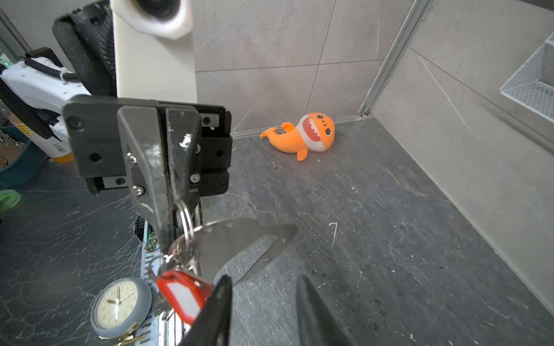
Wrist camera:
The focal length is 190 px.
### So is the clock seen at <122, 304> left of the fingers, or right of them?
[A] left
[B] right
[A]

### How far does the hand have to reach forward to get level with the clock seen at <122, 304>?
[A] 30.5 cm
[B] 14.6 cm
[B]

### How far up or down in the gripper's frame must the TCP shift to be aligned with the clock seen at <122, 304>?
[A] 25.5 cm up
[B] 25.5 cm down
[B]

